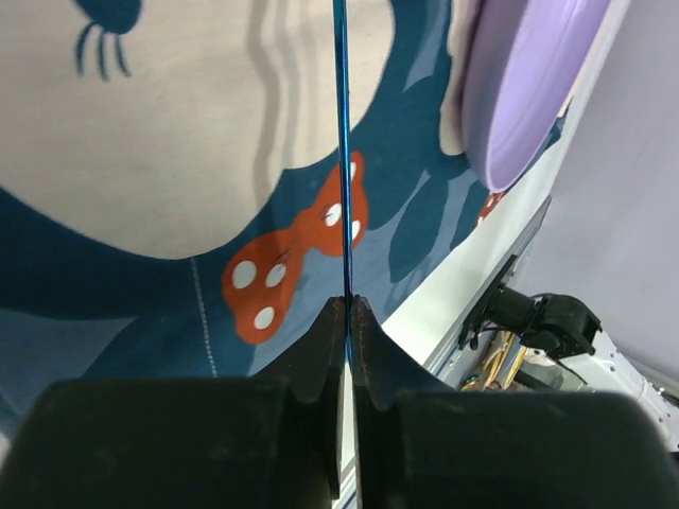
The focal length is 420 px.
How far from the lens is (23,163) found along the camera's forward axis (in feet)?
0.23

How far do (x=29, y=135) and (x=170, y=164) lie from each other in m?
0.03

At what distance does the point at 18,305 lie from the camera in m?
0.08

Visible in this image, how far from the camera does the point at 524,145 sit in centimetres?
30.8

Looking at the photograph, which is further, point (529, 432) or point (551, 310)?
point (551, 310)

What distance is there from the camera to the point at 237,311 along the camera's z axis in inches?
5.41

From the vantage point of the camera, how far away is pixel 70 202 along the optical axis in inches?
3.07

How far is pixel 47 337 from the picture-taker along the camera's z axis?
86 millimetres

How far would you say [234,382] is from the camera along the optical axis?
0.04 m

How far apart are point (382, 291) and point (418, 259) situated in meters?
0.04

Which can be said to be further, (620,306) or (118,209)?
(620,306)

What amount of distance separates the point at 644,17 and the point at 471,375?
73.6 cm

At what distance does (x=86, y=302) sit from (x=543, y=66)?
0.33 meters

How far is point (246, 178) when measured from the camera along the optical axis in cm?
11.4

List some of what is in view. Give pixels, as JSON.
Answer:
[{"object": "blue fork", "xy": [344, 159]}]

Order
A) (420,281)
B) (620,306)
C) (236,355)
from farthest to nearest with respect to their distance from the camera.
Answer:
(620,306), (420,281), (236,355)

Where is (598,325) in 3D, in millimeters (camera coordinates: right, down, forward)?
(371, 102, 599)

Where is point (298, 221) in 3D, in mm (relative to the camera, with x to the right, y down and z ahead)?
(-16, -12, 143)
